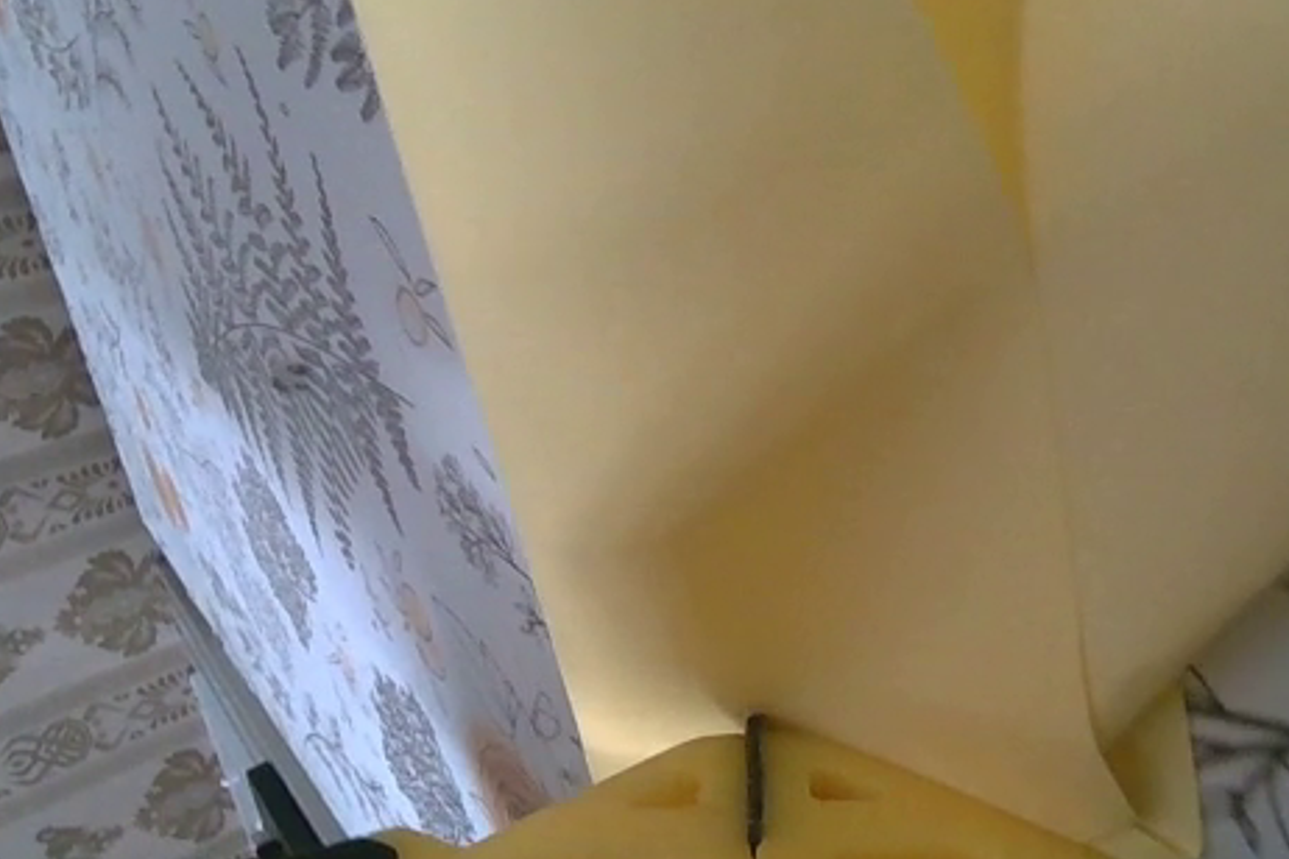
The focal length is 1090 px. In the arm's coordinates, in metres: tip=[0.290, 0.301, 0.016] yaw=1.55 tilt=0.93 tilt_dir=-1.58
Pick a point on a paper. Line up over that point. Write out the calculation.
Paper: at (910, 472)
Going straight down, the gripper lands at: (795, 763)
Offset right in the picture ≈ 0.012 m
Offset up in the picture ≈ 0.036 m
Picture right, in the arm's axes = (cos(yaw), sin(yaw)) = (cos(1.55), sin(1.55)) = (0.021, 1.000)
Picture up, in the arm's axes = (-sin(yaw), cos(yaw)) = (-1.000, 0.021)
Move = offset right × picture right + offset up × picture up = 0.012 × (0.021, 1.000) + 0.036 × (-1.000, 0.021) = (-0.036, 0.013) m
New position = tip + move = (0.290, 0.301) + (-0.036, 0.013) = (0.254, 0.314) m
Distance to move = √((-0.036)² + 0.013²) = 0.038 m
Lined up already (within 0.02 m)? 0.038 ≥ 0.02, so no
